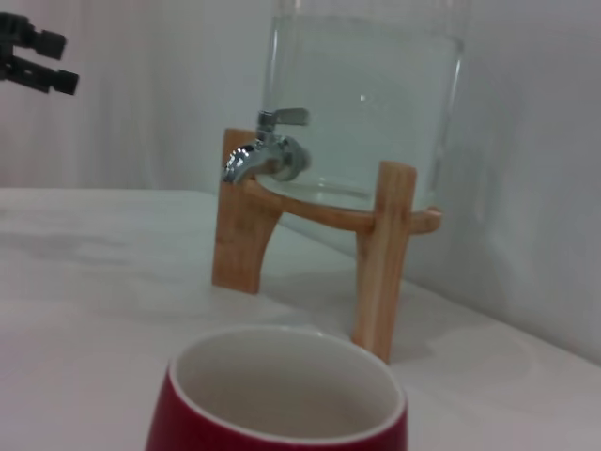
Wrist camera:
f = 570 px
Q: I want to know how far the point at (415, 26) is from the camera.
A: 39.8 cm
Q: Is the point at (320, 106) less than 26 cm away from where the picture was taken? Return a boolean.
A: false
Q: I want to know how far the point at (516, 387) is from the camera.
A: 41.5 cm
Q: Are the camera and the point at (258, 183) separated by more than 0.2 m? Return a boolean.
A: true
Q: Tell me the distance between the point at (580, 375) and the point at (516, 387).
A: 7.6 cm
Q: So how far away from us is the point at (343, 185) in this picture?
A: 42.3 cm
